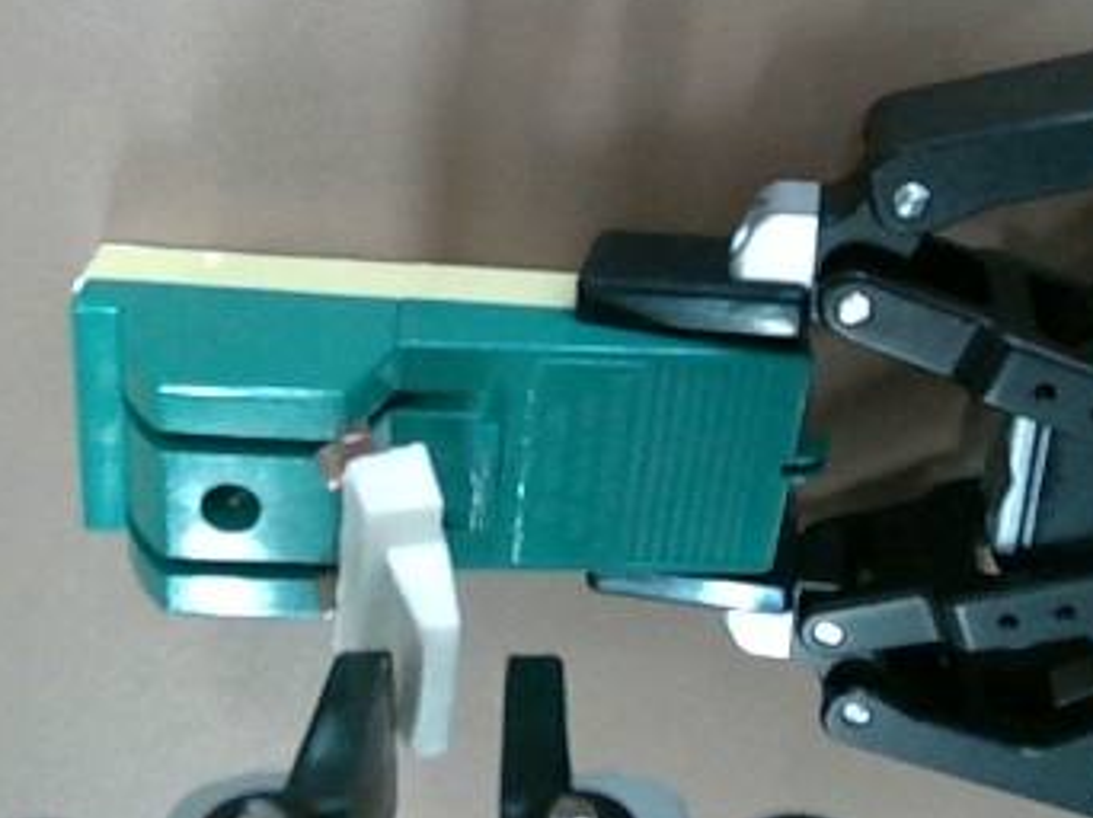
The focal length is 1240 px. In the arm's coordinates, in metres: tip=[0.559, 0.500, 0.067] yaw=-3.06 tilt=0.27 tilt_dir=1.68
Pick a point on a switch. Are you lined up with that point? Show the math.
Switch: at (397, 576)
Going straight down, the gripper lands at: (461, 550)
Gap right in the image ~ -0.006 m
Gap up in the image ~ 0.027 m, ignoring height (the point only appears below the landing spot because of the viewpoint)
Image right, in the arm's axes = (cos(yaw), sin(yaw)) = (cos(-3.06), sin(-3.06)) = (-0.997, -0.082)
Image up, in the arm's axes = (-sin(yaw), cos(yaw)) = (0.082, -0.997)
Move = gap right * image right + gap up * image up = -0.006 * (-0.997, -0.082) + 0.027 * (0.082, -0.997) = (0.008, -0.026) m
Goal = tip + move = (0.559, 0.500) + (0.008, -0.026) = (0.567, 0.474) m
Distance to move = sqrt(0.008**2 + (-0.026)**2) = 0.027 m
Lined up (within 0.02 m)? 0.027 >= 0.02, so no
